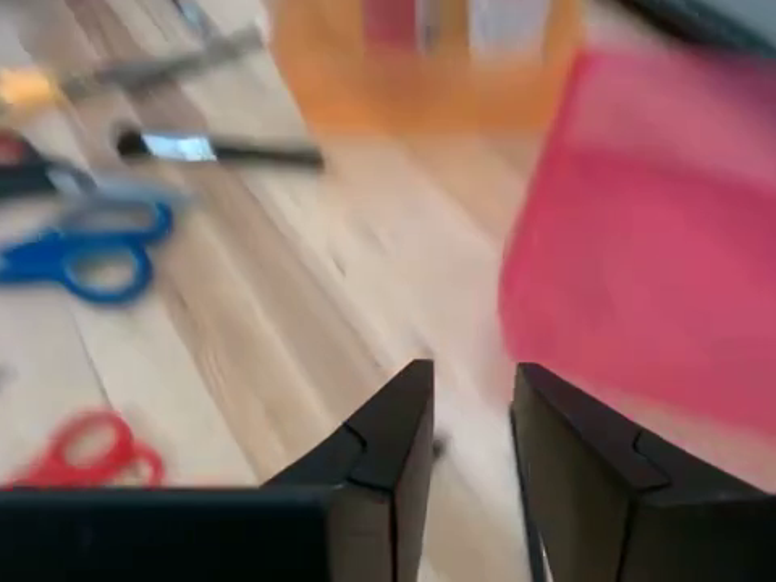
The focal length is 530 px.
<question>How far must I push the gripper forward so the fingertips line up with the blue scissors located at 105,231? Use cm.</question>
<answer>20.5</answer>
<question>Tell me the sideways distance I'd have to cover to line up with the blue scissors located at 105,231. Use cm.</question>
<answer>left: 20.1</answer>
